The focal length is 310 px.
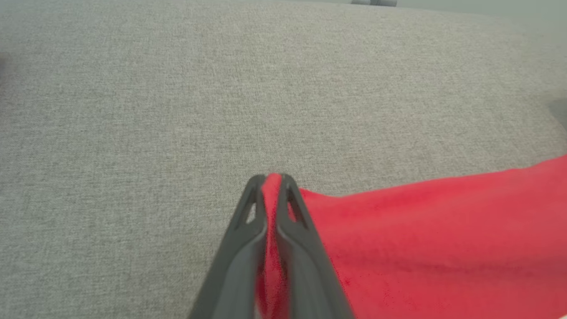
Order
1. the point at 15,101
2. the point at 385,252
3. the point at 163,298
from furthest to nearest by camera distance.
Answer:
the point at 15,101 > the point at 385,252 > the point at 163,298

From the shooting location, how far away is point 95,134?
0.18 m

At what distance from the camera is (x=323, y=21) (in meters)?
0.30

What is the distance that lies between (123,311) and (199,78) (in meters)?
0.16

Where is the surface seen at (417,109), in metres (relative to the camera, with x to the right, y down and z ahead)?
(0.101, -0.038, 0.236)

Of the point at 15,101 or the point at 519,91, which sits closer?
the point at 15,101

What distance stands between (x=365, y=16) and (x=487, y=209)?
0.23 meters

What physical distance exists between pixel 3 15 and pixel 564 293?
45.0cm

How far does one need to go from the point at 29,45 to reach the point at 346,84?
24.6 cm

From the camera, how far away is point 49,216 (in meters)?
0.14

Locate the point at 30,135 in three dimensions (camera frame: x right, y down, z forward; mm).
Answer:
(-152, -15, 169)

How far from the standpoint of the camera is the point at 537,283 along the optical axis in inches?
6.65

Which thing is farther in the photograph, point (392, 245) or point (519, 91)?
point (519, 91)

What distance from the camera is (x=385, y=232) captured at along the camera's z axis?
16.1cm

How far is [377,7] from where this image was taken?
0.35 metres

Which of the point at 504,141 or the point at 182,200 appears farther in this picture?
the point at 504,141

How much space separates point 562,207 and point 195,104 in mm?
245

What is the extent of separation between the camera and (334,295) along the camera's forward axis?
65 mm

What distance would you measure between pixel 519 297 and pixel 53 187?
0.26 metres

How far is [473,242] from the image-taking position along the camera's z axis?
0.554ft

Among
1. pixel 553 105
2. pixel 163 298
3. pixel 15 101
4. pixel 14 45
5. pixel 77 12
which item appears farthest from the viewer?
pixel 553 105

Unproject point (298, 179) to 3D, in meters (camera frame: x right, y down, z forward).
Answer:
(0.009, 0.012, 0.182)

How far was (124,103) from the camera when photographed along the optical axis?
0.19m
